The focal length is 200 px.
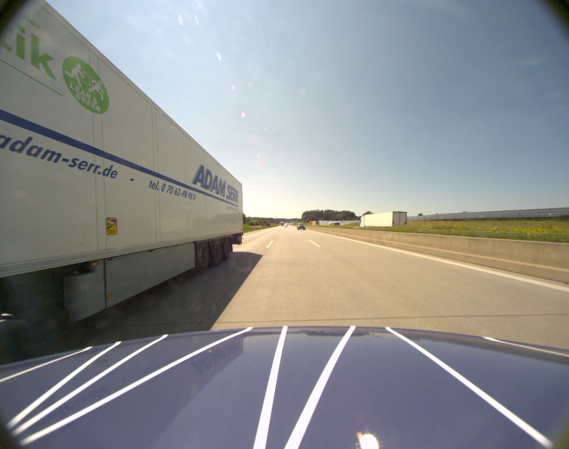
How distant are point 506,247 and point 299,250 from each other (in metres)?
8.51

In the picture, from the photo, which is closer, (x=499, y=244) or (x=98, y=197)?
(x=98, y=197)

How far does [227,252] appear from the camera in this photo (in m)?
8.98

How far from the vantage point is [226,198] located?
8.59m

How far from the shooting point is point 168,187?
4375mm

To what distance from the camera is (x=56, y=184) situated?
2.22 m

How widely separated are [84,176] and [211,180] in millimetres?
4502

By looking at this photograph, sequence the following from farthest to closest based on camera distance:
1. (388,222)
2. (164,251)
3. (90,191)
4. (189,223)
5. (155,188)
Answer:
(388,222) → (189,223) → (164,251) → (155,188) → (90,191)

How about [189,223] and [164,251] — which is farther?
[189,223]

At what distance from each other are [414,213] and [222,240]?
36.9 meters

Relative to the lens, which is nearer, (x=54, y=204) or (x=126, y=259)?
(x=54, y=204)

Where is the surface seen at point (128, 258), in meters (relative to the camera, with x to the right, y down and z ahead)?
(-2.56, 0.52, 3.27)

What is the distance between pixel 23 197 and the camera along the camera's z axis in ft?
6.39

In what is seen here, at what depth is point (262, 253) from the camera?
11.4 metres

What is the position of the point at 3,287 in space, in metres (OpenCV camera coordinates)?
(-2.52, 0.55, 1.78)

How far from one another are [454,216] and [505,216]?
14.1 metres

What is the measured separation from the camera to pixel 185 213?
5053 mm

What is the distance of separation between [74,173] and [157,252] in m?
1.90

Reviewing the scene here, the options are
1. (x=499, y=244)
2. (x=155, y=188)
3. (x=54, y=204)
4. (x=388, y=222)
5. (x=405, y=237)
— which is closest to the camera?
(x=54, y=204)

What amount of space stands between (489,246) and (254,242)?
15.2 m

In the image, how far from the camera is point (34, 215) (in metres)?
2.03

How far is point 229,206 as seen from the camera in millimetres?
9123

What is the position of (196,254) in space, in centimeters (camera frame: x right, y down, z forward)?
(-258, 81, 580)
